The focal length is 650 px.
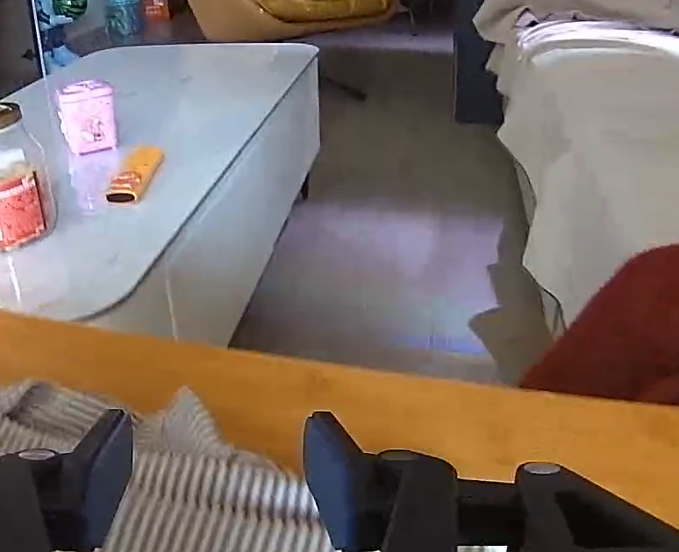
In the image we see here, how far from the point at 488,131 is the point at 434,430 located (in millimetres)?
2023

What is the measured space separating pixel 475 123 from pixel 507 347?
125.1 centimetres

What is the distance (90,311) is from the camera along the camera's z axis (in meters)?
0.54

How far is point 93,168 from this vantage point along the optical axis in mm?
815

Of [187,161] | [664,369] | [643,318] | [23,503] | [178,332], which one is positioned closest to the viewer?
[23,503]

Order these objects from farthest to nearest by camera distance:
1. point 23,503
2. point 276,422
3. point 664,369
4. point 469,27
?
point 469,27
point 664,369
point 276,422
point 23,503

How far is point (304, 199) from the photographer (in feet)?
5.54

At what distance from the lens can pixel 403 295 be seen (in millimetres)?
1315

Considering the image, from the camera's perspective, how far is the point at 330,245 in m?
1.49

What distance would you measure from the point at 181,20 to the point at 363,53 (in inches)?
66.93

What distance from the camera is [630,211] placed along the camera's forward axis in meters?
0.66

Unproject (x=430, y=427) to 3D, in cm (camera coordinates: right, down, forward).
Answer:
(3.9, 6.3, 26.8)

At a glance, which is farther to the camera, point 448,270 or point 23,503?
point 448,270

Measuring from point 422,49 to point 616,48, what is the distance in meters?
2.04

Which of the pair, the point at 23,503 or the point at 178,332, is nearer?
the point at 23,503

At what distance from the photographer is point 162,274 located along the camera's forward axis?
63.9 cm

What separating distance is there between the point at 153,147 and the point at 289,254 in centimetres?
63.1

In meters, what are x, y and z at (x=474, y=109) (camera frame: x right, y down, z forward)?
(0.479, -0.568, 2.196)

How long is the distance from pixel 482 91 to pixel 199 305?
167.3 centimetres

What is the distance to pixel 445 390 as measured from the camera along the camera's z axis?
0.29m

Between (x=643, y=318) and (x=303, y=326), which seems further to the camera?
(x=303, y=326)

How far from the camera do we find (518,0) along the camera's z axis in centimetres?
175.6

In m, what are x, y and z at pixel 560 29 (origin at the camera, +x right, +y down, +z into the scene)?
(0.558, -0.587, 1.461)
